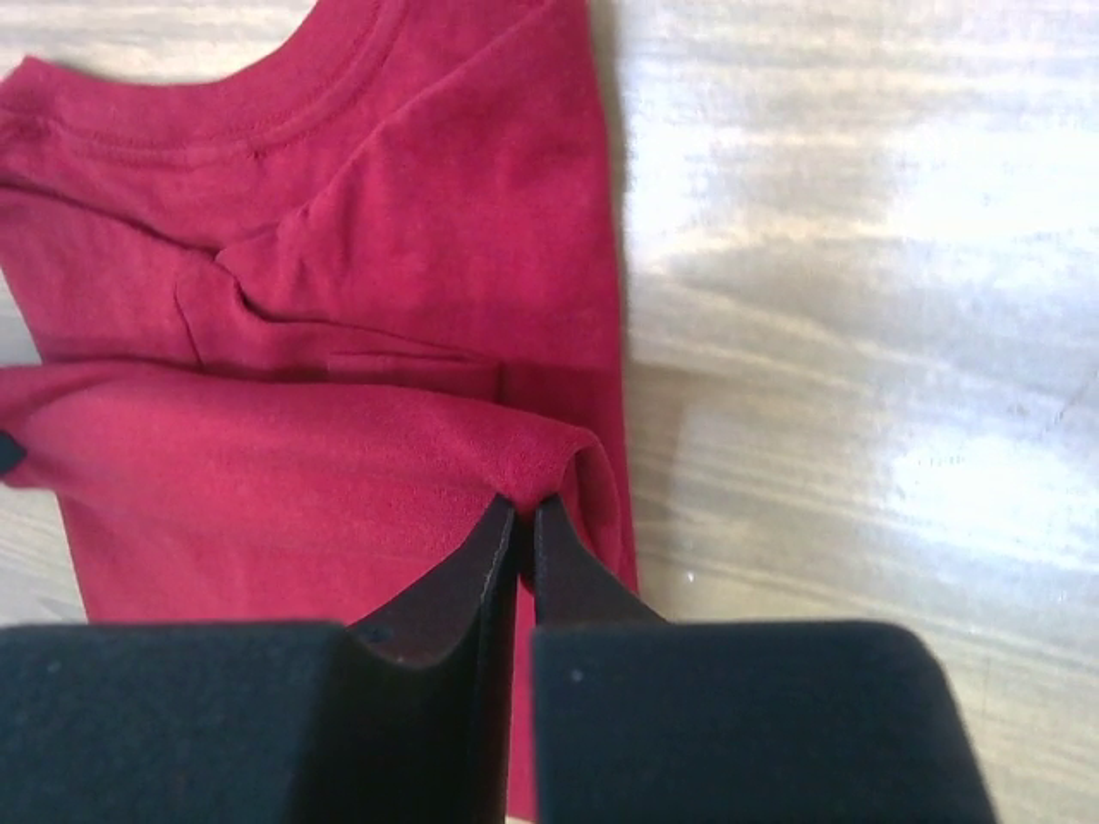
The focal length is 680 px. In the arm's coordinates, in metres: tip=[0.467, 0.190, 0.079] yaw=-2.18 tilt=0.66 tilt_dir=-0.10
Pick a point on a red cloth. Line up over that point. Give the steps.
Red cloth: pixel (315, 282)
Spot straight below the gripper: (593, 437)
Offset right in the image ≈ -0.090 m
Offset up in the image ≈ 0.040 m
Image right, in the arm's axes = (cos(yaw), sin(yaw)) = (cos(-2.18), sin(-2.18)) = (-0.572, -0.820)
Image up, in the arm's axes = (-sin(yaw), cos(yaw)) = (0.820, -0.572)
Move = offset right × image right + offset up × image up = -0.090 × (-0.572, -0.820) + 0.040 × (0.820, -0.572) = (0.084, 0.051) m
Goal = tip + move = (0.467, 0.190) + (0.084, 0.051) = (0.551, 0.241) m
Distance to move = √(0.084² + 0.051²) = 0.098 m
Lined up before the move (within 0.02 m)? 0.098 ≥ 0.02, so no
